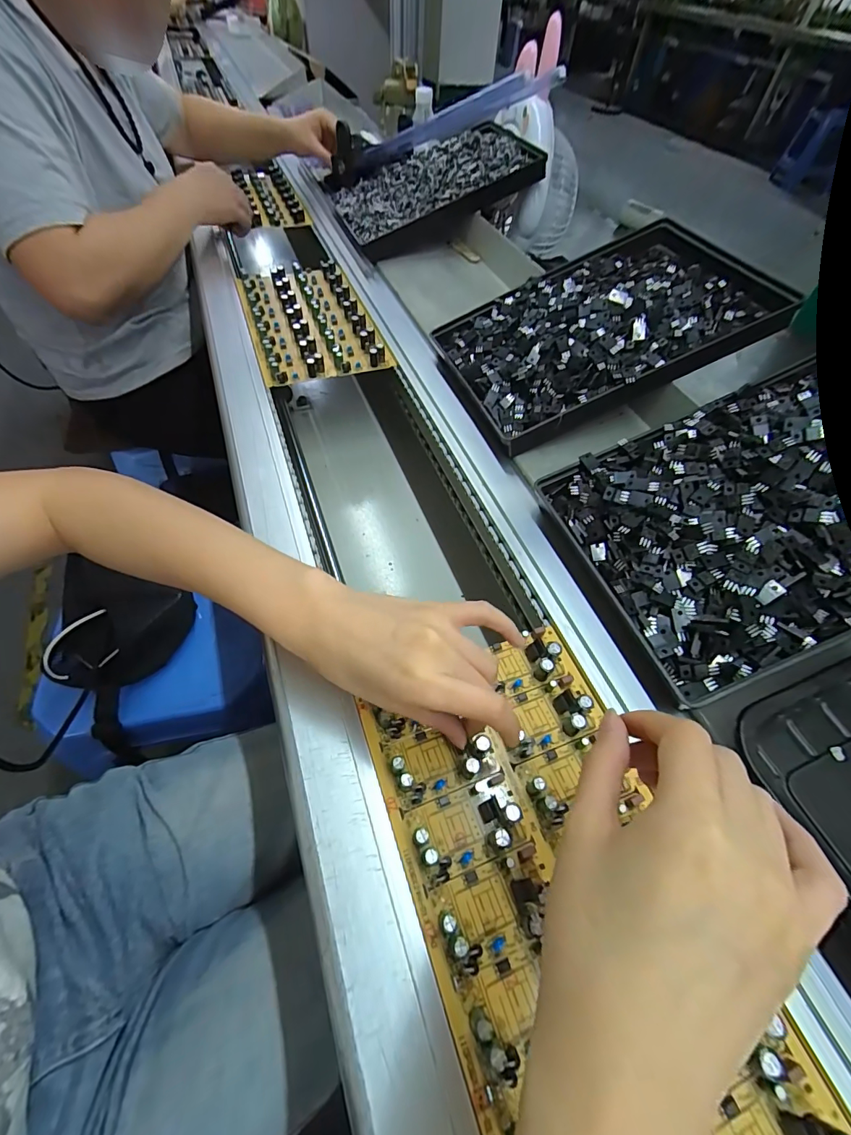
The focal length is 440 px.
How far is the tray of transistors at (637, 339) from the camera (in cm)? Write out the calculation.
Opposite edges: (472, 416), (768, 276)
Actual size ≈ 32.4 cm
Size in pixels = √((768 - 472)² + (416 - 276)²) = 327 px
Depth = focal length · actual size / size in pixels = 440 · 32.4 / 327 = 43.6 cm
